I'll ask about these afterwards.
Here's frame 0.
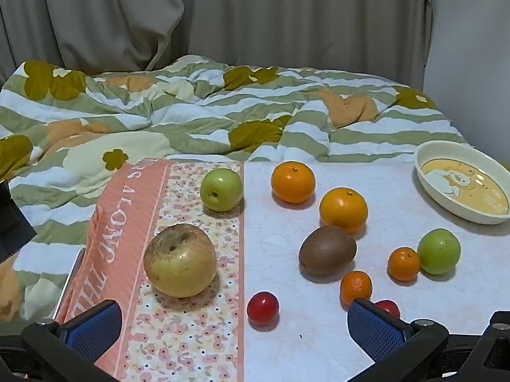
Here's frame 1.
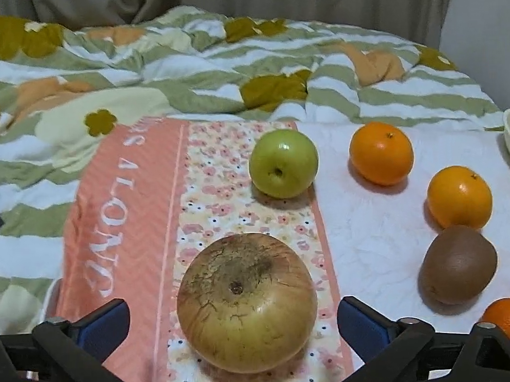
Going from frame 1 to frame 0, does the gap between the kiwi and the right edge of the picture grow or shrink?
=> Grow
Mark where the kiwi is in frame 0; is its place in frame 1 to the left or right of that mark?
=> Right
